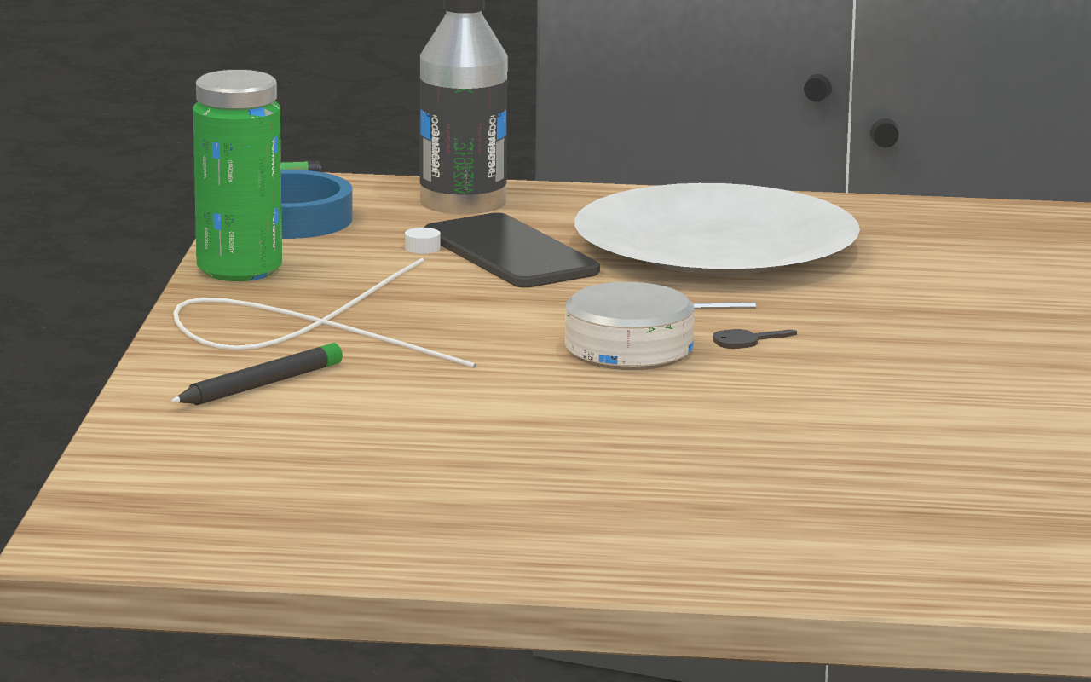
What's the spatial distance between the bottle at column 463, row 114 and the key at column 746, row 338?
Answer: Approx. 0.35 m
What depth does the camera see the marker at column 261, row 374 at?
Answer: Approx. 2.30 m
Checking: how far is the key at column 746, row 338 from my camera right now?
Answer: Approx. 2.40 m
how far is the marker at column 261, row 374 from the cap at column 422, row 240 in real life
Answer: Approx. 0.30 m
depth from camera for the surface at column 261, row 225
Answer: Approx. 2.50 m
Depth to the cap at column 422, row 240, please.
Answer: Approx. 2.57 m
